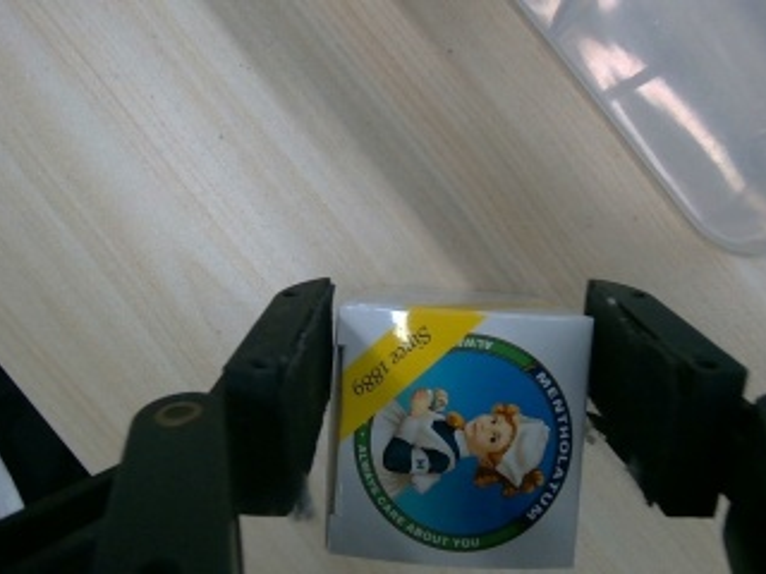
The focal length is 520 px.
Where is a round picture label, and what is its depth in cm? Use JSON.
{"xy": [465, 446], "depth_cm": 8.4}
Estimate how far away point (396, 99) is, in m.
0.151
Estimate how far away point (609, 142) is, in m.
0.150
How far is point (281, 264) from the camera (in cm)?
15.4
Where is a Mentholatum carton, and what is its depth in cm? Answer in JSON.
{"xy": [460, 388], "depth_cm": 8.3}
